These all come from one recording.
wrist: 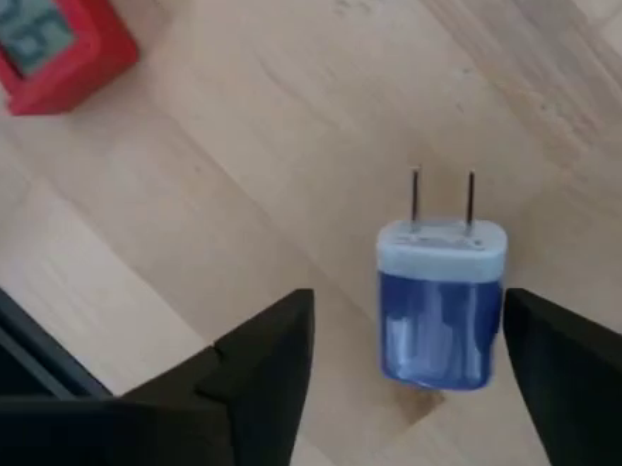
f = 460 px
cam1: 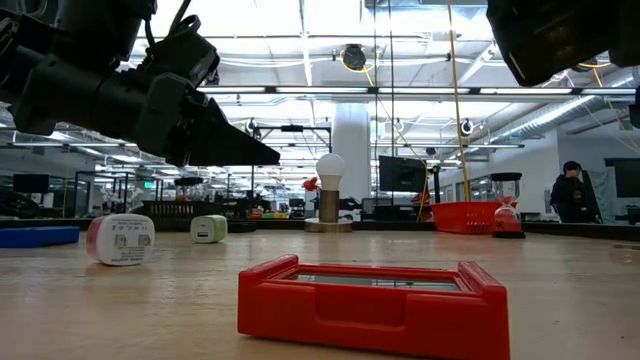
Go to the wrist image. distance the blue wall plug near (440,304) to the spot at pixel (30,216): 14 cm.
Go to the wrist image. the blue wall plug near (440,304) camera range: 9 cm.
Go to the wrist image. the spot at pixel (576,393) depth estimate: 7 cm.
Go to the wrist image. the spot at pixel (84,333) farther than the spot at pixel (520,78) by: 6 cm.
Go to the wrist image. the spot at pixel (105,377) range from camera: 17 cm.
